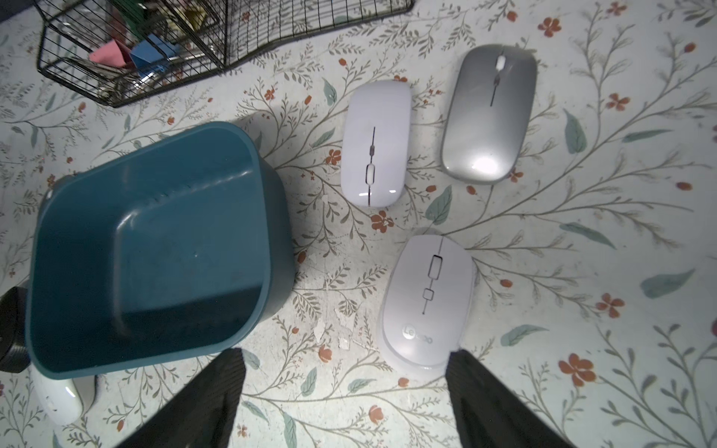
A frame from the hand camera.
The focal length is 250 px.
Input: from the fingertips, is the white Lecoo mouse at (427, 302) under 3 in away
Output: no
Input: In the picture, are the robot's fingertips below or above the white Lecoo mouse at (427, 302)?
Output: below
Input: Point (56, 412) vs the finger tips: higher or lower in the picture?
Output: lower
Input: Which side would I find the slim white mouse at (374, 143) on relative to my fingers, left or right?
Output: right
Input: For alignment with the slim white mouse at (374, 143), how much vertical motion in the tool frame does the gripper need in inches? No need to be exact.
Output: up by 2
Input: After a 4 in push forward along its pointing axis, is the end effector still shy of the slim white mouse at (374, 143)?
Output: yes
